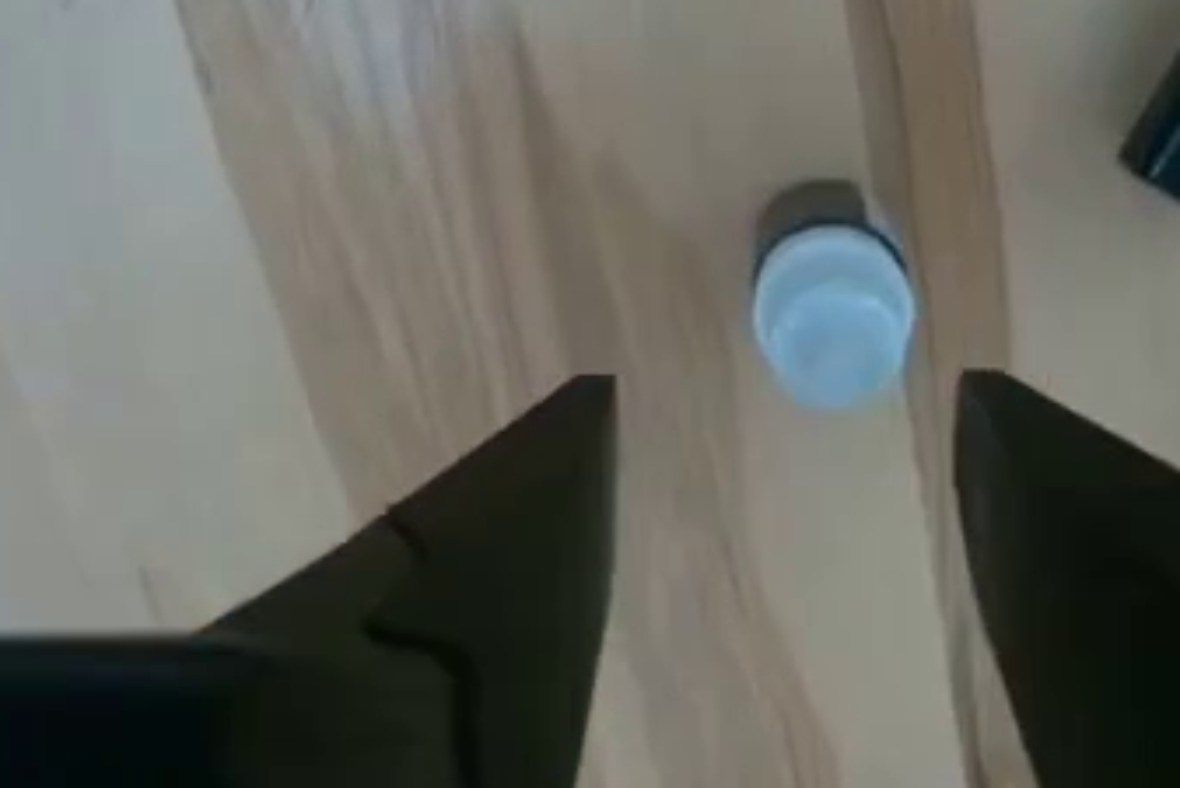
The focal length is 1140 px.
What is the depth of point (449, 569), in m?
0.07
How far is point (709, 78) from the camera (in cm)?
15.2
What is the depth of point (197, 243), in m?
0.16
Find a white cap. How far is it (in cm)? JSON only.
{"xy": [835, 302], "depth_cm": 12.3}
